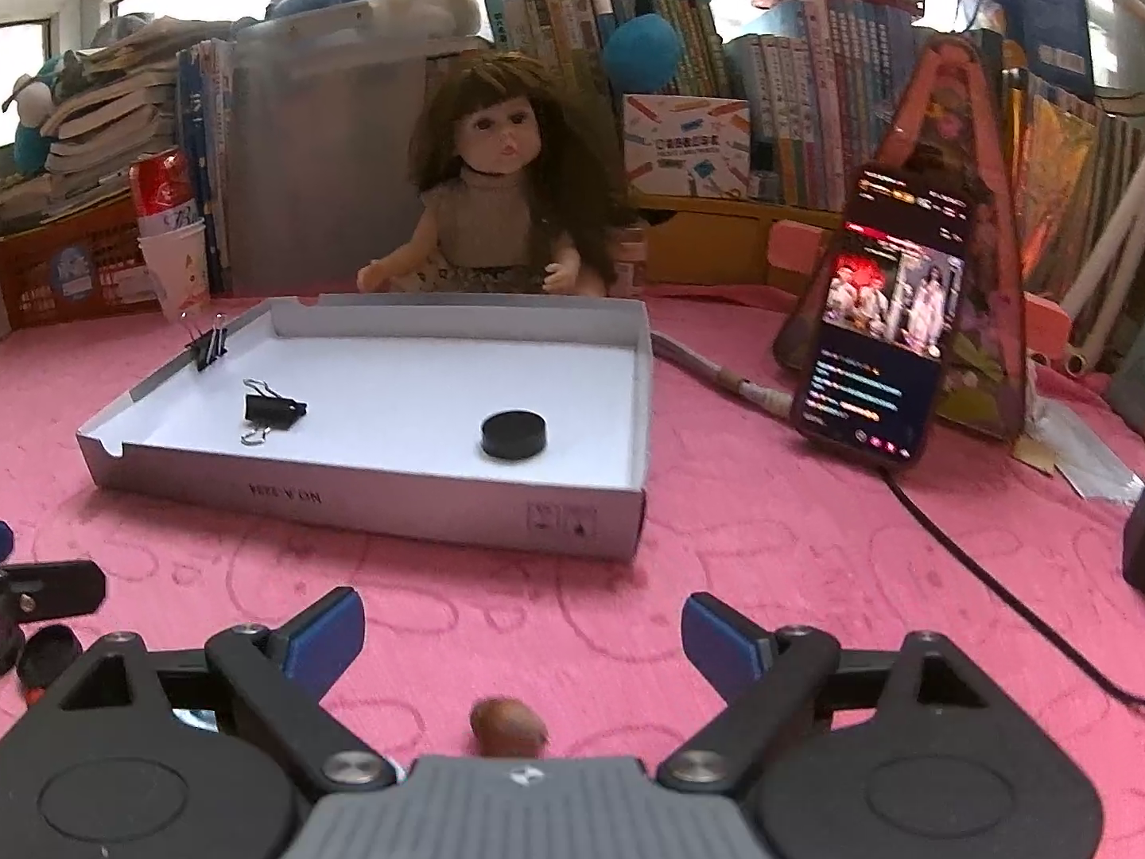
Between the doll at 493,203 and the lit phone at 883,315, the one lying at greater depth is the doll.
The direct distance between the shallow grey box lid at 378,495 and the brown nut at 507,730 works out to 0.12 m.
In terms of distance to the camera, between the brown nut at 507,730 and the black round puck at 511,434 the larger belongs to the black round puck.
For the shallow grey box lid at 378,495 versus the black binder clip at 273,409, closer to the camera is the shallow grey box lid.
